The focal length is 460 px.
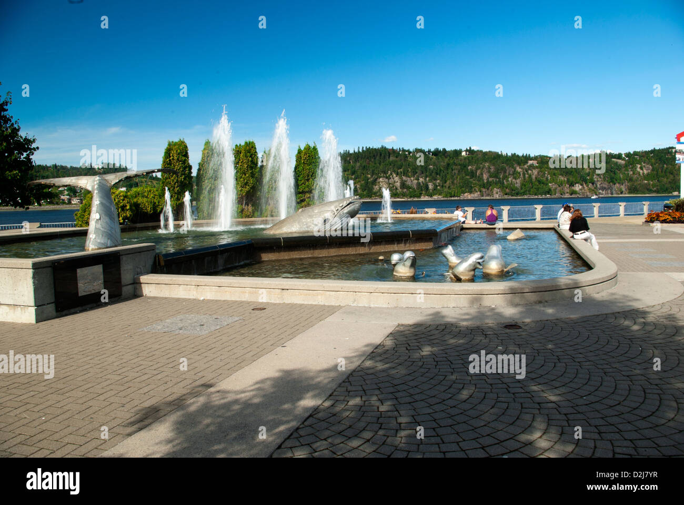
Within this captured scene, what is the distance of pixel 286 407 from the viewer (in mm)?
4445

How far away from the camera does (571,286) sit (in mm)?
8758

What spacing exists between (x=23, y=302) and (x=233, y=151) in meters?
41.1

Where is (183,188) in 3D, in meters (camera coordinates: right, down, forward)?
(-14.70, -5.94, 42.38)

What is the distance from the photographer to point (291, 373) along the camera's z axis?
17.5ft

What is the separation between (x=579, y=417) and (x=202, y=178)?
46.1 m

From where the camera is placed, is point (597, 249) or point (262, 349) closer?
point (262, 349)

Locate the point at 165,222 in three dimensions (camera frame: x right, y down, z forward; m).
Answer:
(-13.85, -2.33, 35.75)

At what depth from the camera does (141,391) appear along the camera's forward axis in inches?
193

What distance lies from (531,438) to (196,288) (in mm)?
7496

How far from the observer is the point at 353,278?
38.6 ft

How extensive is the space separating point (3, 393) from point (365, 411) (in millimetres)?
3938

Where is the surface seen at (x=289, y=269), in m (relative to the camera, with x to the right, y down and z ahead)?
(-1.60, 0.50, 13.75)

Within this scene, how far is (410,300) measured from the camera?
838cm

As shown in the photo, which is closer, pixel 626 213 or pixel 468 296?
pixel 468 296

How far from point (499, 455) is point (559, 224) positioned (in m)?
20.7

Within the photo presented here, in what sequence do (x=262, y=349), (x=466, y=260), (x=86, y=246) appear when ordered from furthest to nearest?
1. (x=86, y=246)
2. (x=466, y=260)
3. (x=262, y=349)

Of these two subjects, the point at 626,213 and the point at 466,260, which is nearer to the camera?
the point at 466,260

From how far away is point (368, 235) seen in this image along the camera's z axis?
16875mm

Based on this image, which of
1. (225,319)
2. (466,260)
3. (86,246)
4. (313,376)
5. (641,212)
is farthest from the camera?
(641,212)

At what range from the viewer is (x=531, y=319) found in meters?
7.41

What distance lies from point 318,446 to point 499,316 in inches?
190

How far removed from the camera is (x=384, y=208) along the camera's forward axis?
228 ft
